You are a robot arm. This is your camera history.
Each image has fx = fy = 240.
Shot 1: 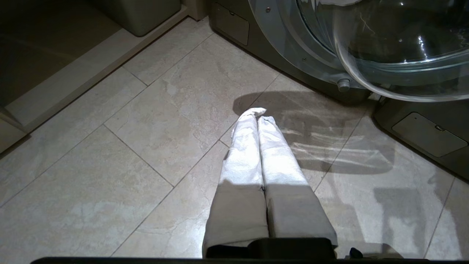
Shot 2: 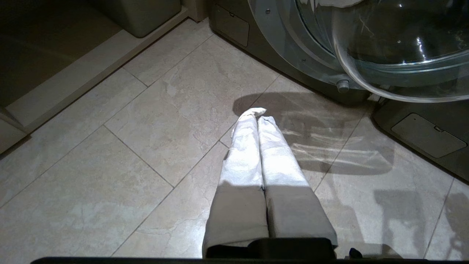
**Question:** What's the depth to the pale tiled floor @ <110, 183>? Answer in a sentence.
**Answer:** Seen from the camera, the pale tiled floor @ <110, 183> lies at a depth of 74.9 centimeters.

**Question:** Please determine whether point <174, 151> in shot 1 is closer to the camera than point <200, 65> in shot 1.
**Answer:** Yes

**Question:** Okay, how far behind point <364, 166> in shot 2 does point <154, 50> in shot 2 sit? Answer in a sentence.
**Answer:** Behind point <364, 166> in shot 2, at a greater camera distance, sits point <154, 50> in shot 2, by 20.5 centimeters.

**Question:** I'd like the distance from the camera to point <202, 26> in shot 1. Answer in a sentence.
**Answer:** The camera is separated from point <202, 26> in shot 1 by 105.2 centimeters.

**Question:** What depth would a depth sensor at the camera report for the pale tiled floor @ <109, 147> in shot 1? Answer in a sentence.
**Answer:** From the lens, the pale tiled floor @ <109, 147> in shot 1 is about 79.7 centimeters away.

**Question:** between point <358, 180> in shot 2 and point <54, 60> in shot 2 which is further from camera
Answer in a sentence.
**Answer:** Of point <358, 180> in shot 2 and point <54, 60> in shot 2, the one farther from the camera is point <54, 60> in shot 2.

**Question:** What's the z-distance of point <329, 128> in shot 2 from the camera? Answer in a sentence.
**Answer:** Point <329, 128> in shot 2 appears at a camera distance of 85.2 centimeters.

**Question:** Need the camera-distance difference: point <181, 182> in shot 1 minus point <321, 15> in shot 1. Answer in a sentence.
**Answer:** The offset in depth of point <181, 182> in shot 1 relative to point <321, 15> in shot 1 is 36.4 centimeters.

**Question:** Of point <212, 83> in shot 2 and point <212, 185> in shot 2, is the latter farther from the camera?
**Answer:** No

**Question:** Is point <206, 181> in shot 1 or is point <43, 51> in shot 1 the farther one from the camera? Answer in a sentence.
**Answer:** As for point <206, 181> in shot 1 and point <43, 51> in shot 1, the farther away is point <43, 51> in shot 1.

